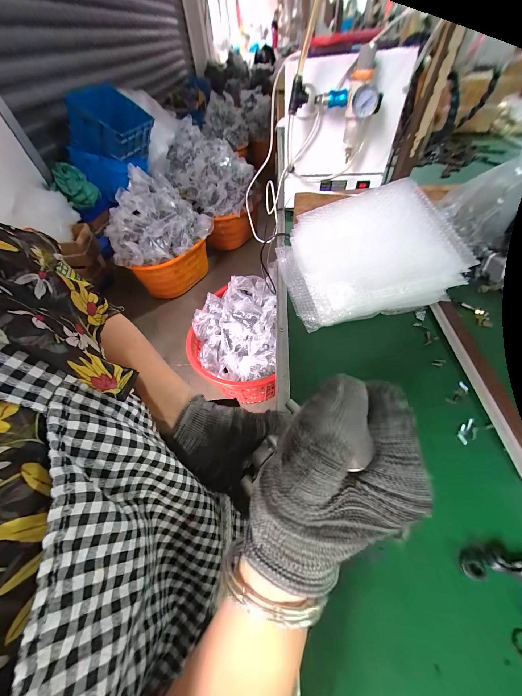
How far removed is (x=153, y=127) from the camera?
200.1cm

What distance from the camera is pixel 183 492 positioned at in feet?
0.609

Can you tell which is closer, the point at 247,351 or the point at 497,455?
the point at 497,455

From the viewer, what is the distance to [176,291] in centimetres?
154.5

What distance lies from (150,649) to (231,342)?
0.859 meters

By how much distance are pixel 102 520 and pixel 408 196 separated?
1.774 feet

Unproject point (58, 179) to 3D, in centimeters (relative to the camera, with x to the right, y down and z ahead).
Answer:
(-138.5, -114.8, 160.9)

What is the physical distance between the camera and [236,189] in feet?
5.302

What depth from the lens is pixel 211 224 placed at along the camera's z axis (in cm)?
146.7

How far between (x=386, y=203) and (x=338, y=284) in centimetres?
16.3

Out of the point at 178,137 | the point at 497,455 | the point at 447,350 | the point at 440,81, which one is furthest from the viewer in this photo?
the point at 178,137

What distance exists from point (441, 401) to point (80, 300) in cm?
43.4

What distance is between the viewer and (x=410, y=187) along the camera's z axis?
39.8cm

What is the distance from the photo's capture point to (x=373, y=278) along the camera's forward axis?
1.118ft

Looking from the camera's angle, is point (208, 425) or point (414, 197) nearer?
point (208, 425)

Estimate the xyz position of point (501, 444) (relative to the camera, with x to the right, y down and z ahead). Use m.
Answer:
(0.287, 0.115, 0.282)

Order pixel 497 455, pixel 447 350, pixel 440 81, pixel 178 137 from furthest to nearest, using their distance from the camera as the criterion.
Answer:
1. pixel 178 137
2. pixel 440 81
3. pixel 447 350
4. pixel 497 455

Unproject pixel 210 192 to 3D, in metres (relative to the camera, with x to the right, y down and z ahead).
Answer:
(-0.334, -1.019, 1.546)

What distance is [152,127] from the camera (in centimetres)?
200.9

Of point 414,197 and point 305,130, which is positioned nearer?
point 414,197

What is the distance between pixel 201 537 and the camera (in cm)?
19.7

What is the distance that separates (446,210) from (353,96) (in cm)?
27.4

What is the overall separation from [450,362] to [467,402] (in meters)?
0.063
